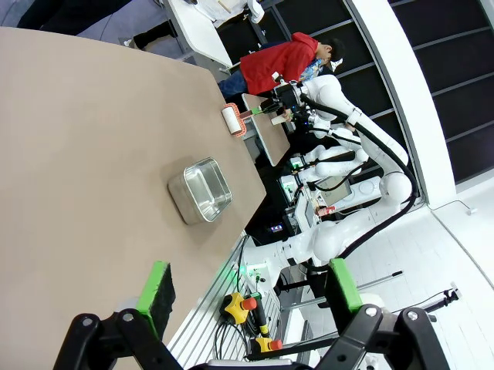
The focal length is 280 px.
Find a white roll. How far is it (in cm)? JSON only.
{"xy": [228, 113], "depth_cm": 105.8}
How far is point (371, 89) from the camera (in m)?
4.105
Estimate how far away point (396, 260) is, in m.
3.507
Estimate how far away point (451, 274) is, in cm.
264.5
